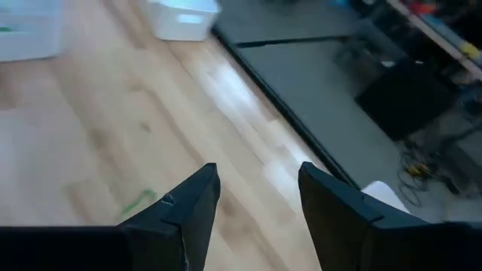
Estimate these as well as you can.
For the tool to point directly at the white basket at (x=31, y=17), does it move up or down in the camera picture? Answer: Up
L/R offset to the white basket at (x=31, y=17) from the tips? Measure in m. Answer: 0.287 m left
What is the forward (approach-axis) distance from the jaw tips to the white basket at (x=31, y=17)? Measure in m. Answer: About 0.259 m
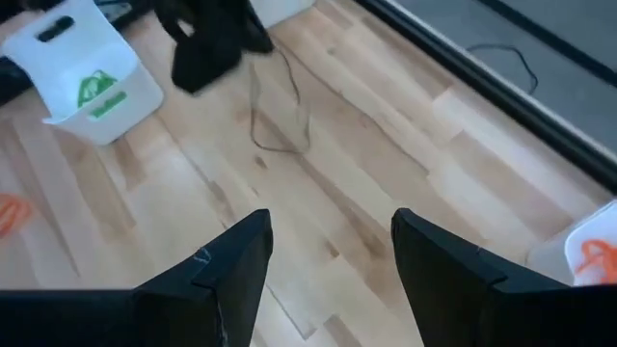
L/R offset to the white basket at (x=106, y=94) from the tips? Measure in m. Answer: 0.261 m left
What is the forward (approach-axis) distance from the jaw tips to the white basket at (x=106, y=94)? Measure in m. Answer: About 0.302 m
